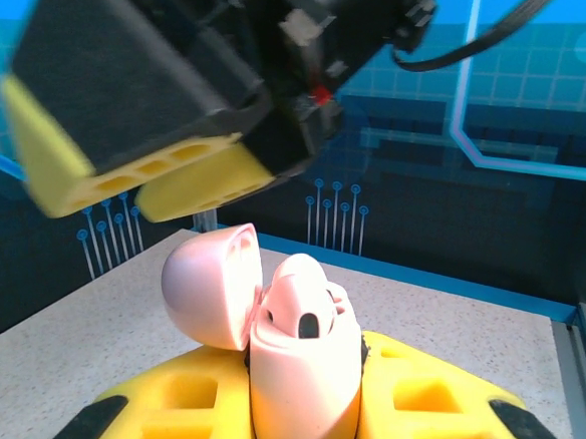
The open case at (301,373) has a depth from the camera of 6.9 centimetres.
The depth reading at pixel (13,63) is 9.6 centimetres.
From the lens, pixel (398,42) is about 14.1 centimetres away.
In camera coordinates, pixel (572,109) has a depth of 52.4 centimetres.
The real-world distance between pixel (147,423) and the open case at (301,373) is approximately 2.6 centimetres.
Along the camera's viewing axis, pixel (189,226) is 87.7 centimetres out.
